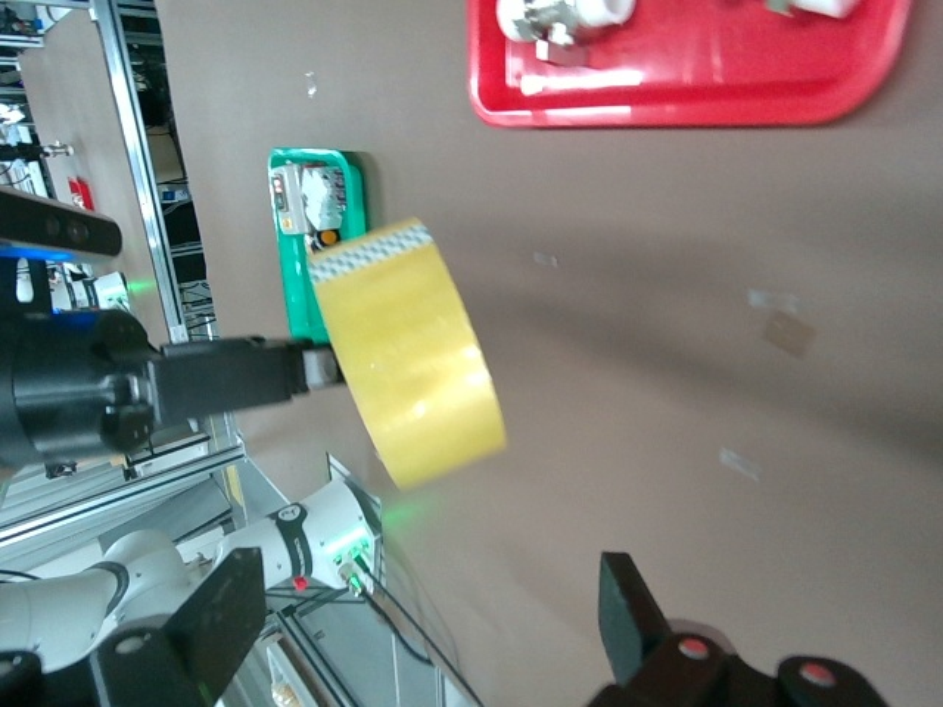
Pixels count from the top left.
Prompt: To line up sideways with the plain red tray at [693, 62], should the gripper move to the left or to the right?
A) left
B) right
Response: B

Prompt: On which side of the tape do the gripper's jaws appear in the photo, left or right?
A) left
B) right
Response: B

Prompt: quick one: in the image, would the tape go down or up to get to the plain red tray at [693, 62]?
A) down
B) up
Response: B

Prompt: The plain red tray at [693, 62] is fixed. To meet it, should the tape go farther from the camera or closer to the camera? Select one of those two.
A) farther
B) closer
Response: A

